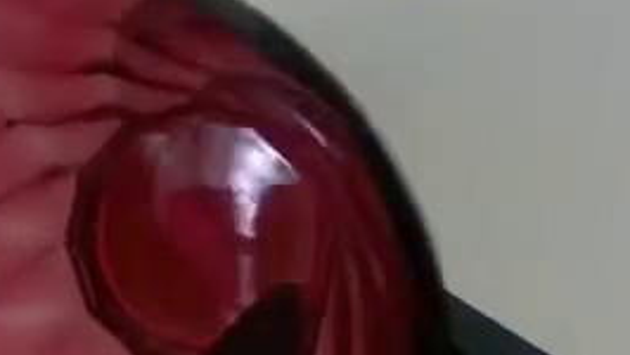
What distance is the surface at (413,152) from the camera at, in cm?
I'd say 18.5 cm.
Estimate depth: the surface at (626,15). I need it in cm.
Close to 18.6 cm.
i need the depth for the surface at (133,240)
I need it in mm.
108 mm.
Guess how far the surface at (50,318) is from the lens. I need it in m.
It's roughly 0.107 m from the lens.
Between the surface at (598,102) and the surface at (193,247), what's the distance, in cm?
Estimated: 12.0 cm.
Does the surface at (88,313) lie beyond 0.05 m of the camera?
yes
